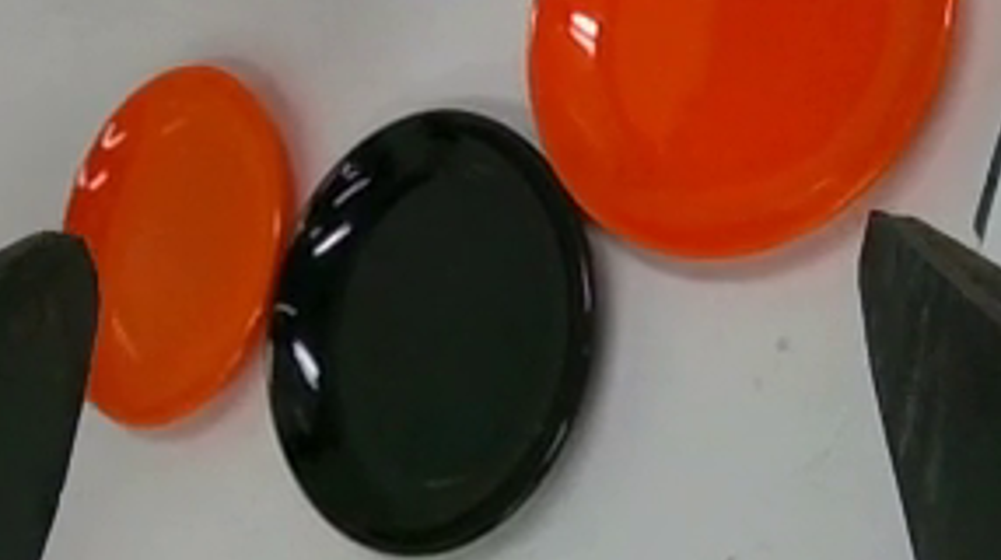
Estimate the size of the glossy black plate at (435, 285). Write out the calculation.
Physical size ≈ 14.7 cm
Opposite edges: (432, 113), (432, 551)
Apparent size = 551 − 113 = 438 px
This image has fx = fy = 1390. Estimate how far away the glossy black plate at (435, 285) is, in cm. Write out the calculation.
Depth = focal length × physical size / apparent size = 1390 × 14.7 / 438 = 46.7 cm
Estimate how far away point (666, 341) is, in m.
0.425
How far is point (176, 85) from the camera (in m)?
0.602
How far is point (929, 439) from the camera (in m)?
0.126
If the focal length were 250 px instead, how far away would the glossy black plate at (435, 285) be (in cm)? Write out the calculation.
Depth = focal length × physical size / apparent size = 250 × 14.7 / 438 = 8.4 cm
